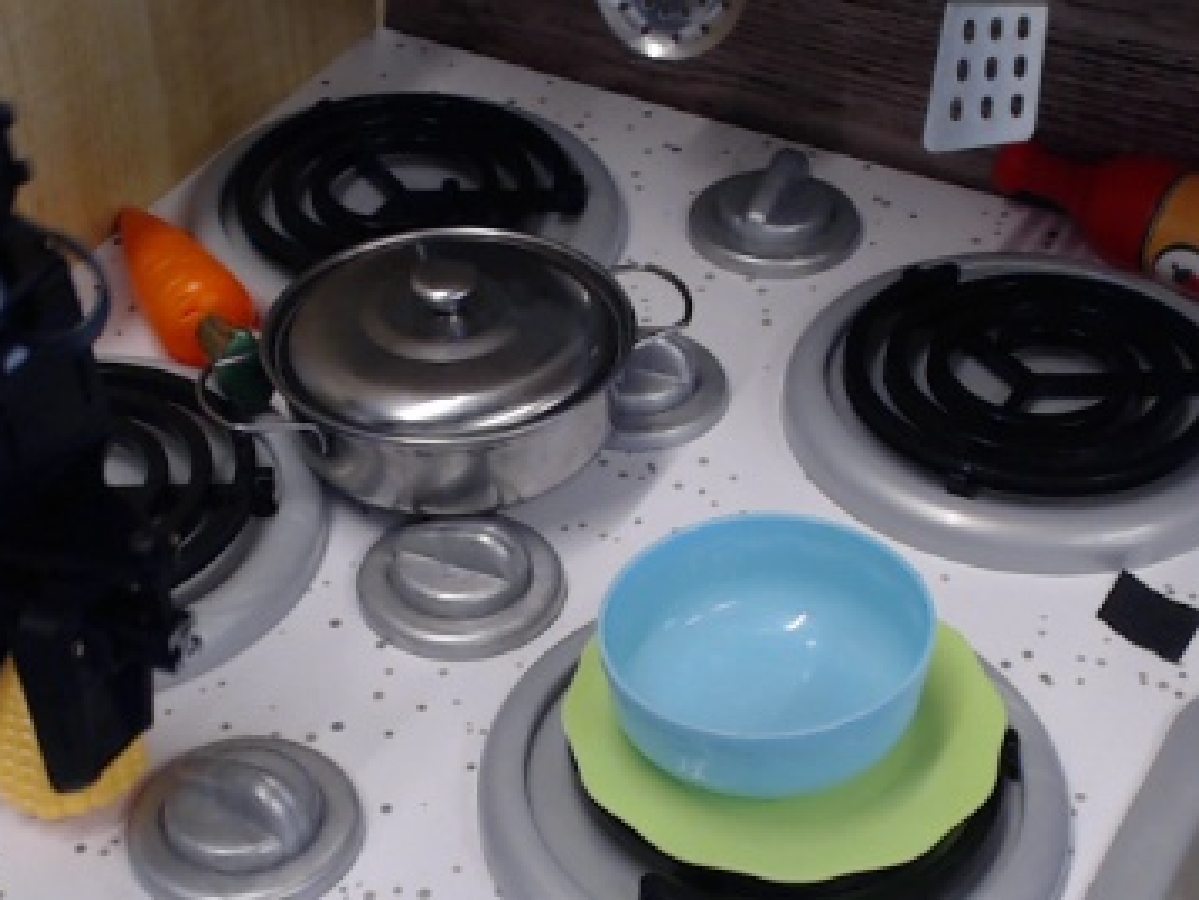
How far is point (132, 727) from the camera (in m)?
0.455
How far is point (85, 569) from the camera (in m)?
0.415
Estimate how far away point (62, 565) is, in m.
0.416
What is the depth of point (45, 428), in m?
0.415
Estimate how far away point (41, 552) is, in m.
0.402
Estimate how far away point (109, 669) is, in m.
0.426
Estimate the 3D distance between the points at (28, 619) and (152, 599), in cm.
2.7
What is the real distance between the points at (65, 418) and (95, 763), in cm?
7.4
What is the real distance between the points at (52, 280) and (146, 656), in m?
0.077
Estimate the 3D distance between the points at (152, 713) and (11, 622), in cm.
4.7
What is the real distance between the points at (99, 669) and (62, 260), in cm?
8.3
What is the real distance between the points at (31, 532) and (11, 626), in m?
0.021
